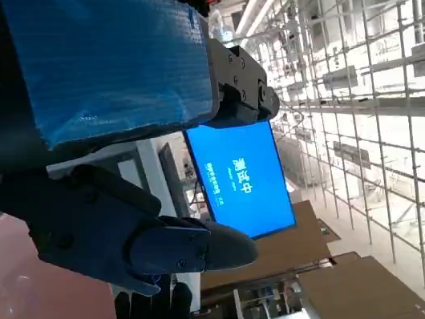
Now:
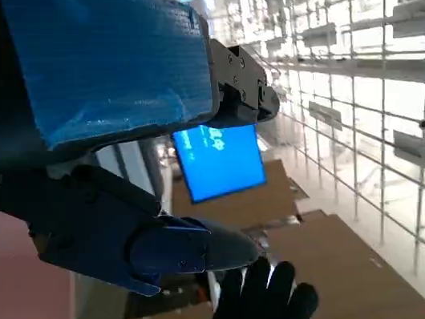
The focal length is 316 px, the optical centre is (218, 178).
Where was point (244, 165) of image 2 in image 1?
[273, 207]
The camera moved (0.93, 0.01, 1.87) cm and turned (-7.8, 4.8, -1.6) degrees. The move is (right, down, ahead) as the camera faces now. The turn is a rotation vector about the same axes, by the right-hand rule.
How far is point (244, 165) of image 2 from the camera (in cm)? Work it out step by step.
Same point in image 1: (273, 207)
Lens distortion: small
Corrected for the turn = (273, 207) rotated by (7.8, -4.8, 1.6) degrees = (246, 165)
Parallax in x = 246 − 244 = 2 px, too small to triangulate
Estimated depth ≈ 133.4 cm
